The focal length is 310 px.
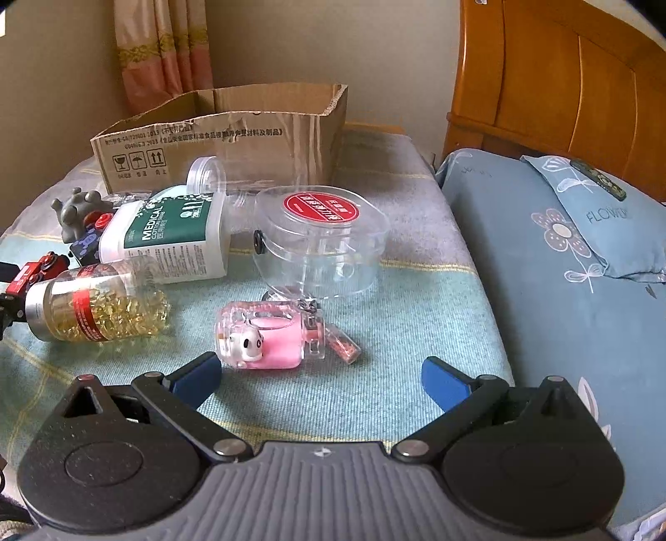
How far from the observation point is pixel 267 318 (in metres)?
0.14

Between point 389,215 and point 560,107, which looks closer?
point 389,215

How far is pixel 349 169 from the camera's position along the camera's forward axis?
1.059 feet

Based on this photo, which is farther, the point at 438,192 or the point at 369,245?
the point at 438,192

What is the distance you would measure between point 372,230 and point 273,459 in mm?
135

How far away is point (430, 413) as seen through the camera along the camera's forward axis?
0.14m

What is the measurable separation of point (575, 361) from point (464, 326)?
0.24 m

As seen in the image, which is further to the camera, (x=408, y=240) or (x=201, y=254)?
(x=408, y=240)

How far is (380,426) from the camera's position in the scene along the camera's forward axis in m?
0.13

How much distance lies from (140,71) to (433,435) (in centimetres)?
89.0

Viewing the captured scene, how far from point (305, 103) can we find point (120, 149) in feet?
0.94

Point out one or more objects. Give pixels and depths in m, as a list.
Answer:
- pink keychain bottle (269,339): 0.141 m
- white medical tub (167,239): 0.166 m
- red label (322,207): 0.178 m

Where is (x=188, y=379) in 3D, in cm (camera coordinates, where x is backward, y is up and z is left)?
(-10.1, -3.4, 4.8)

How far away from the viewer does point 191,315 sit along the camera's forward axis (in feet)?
0.58

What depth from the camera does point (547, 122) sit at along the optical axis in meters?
0.58

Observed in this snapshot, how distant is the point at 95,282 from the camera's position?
0.434 feet

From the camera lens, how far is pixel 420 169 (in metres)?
0.34

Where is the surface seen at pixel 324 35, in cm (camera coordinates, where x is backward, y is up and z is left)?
(-71.4, 75.1, -0.7)
